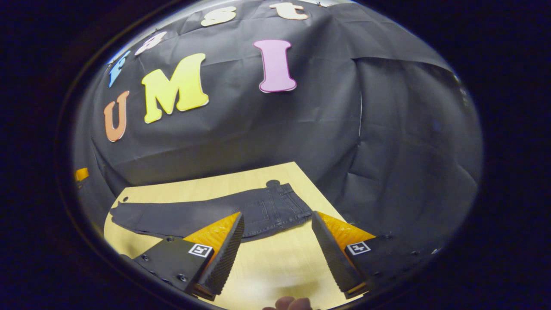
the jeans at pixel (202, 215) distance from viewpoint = 354 mm
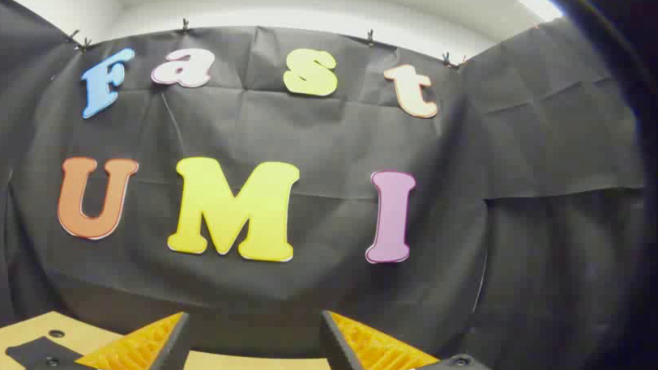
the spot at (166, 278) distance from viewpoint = 564 mm
